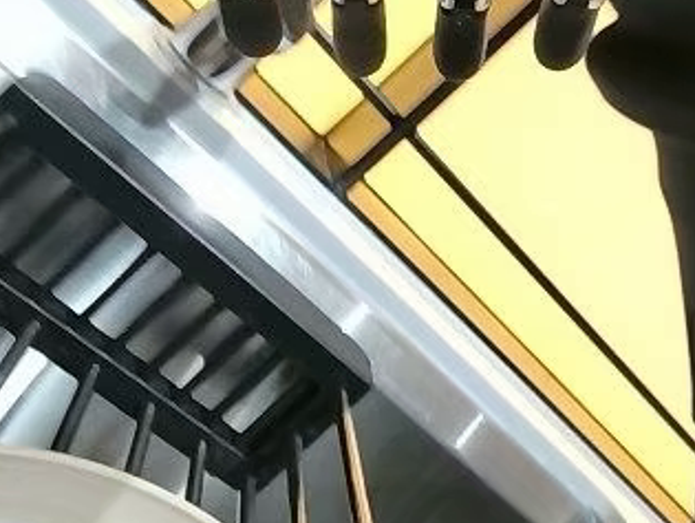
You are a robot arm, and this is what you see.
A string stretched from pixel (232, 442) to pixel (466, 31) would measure 11.2 inches.
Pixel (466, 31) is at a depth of 7.2 inches.
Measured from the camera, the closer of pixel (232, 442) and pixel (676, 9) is pixel (676, 9).
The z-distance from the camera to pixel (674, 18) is 2.1 inches.
